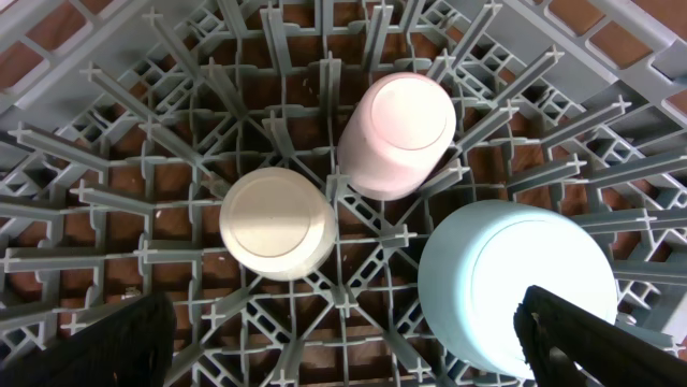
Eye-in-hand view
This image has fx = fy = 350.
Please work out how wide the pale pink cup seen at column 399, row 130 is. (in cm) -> 5.7 centimetres
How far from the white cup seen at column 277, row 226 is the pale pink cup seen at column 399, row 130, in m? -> 0.088 metres
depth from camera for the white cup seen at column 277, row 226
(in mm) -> 188 millimetres
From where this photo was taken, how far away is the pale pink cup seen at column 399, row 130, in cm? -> 20.2 centimetres
